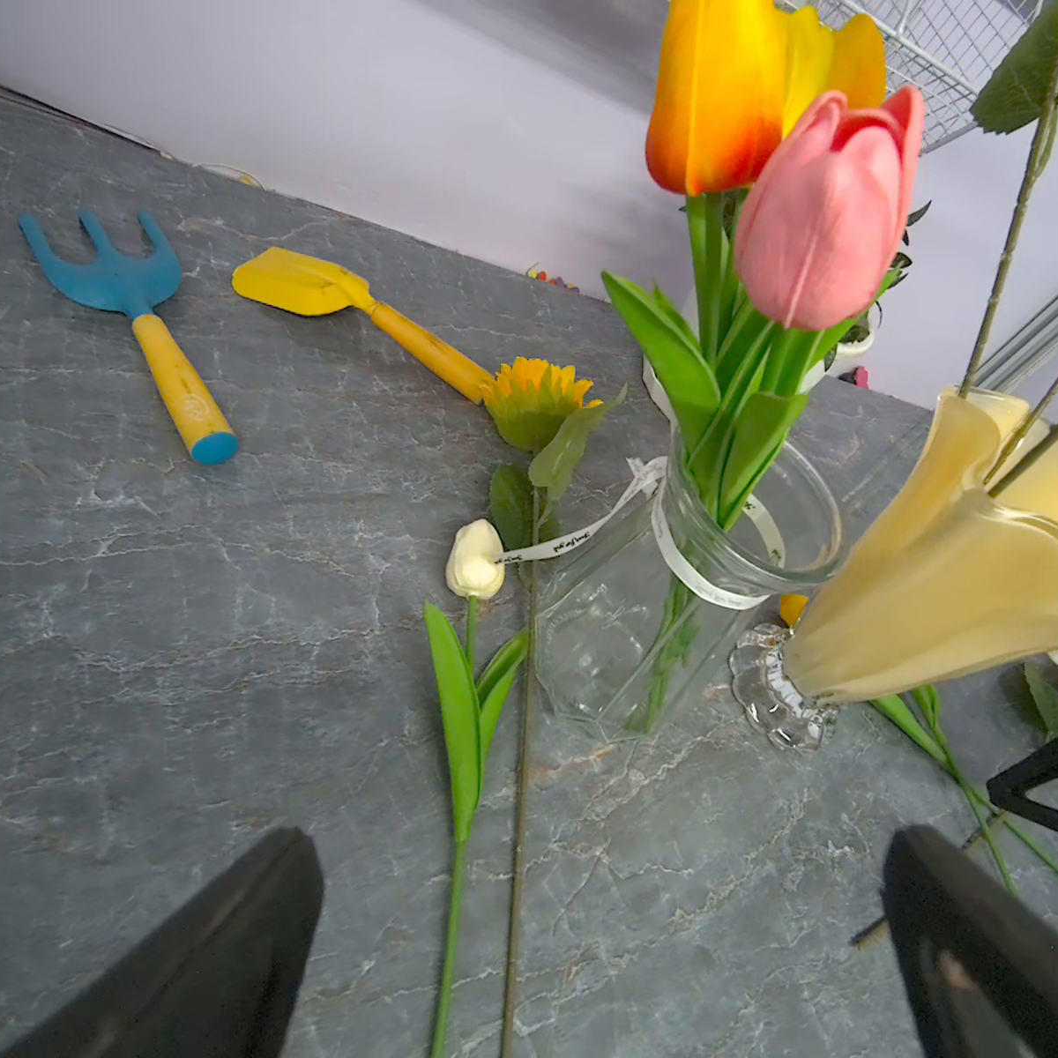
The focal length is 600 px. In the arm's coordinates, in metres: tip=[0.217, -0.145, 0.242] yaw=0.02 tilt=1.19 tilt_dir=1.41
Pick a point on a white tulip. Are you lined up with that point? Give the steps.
White tulip: at (474, 575)
Where the gripper would land if lowered straight down: (364, 972)
Offset right in the image ≈ 0.018 m
Offset up in the image ≈ 0.180 m
Image right, in the arm's axes = (cos(yaw), sin(yaw)) = (cos(0.02), sin(0.02)) = (1.000, 0.020)
Image up, in the arm's axes = (-sin(yaw), cos(yaw)) = (-0.020, 1.000)
Move = offset right × image right + offset up × image up = 0.018 × (1.000, 0.020) + 0.180 × (-0.020, 1.000) = (0.014, 0.180) m
Target = tip + move = (0.217, -0.145) + (0.014, 0.180) = (0.231, 0.035) m
Length of the move = √(0.014² + 0.180²) = 0.181 m
Lined up (within 0.02 m)? 0.181 ≥ 0.02, so no
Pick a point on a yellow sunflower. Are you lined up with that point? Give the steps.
Yellow sunflower: at (533, 394)
Where the gripper would land if lowered straight down: (364, 972)
Offset right in the image ≈ 0.035 m
Offset up in the image ≈ 0.311 m
Image right, in the arm's axes = (cos(yaw), sin(yaw)) = (cos(0.02), sin(0.02)) = (1.000, 0.020)
Image up, in the arm's axes = (-sin(yaw), cos(yaw)) = (-0.020, 1.000)
Move = offset right × image right + offset up × image up = 0.035 × (1.000, 0.020) + 0.311 × (-0.020, 1.000) = (0.029, 0.312) m
Target = tip + move = (0.217, -0.145) + (0.029, 0.312) = (0.246, 0.167) m
Length of the move = √(0.029² + 0.312²) = 0.313 m
Lined up (within 0.02 m)? 0.313 ≥ 0.02, so no
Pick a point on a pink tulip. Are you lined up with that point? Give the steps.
Pink tulip: at (822, 226)
Where the gripper would land if lowered straight down: (364, 972)
Offset right in the image ≈ 0.023 m
Offset up in the image ≈ 0.099 m
Image right, in the arm's axes = (cos(yaw), sin(yaw)) = (cos(0.02), sin(0.02)) = (1.000, 0.020)
Image up, in the arm's axes = (-sin(yaw), cos(yaw)) = (-0.020, 1.000)
Move = offset right × image right + offset up × image up = 0.023 × (1.000, 0.020) + 0.099 × (-0.020, 1.000) = (0.021, 0.099) m
Target = tip + move = (0.217, -0.145) + (0.021, 0.099) = (0.238, -0.046) m
Length of the move = √(0.021² + 0.099²) = 0.101 m
Lined up (within 0.02 m)? 0.101 ≥ 0.02, so no
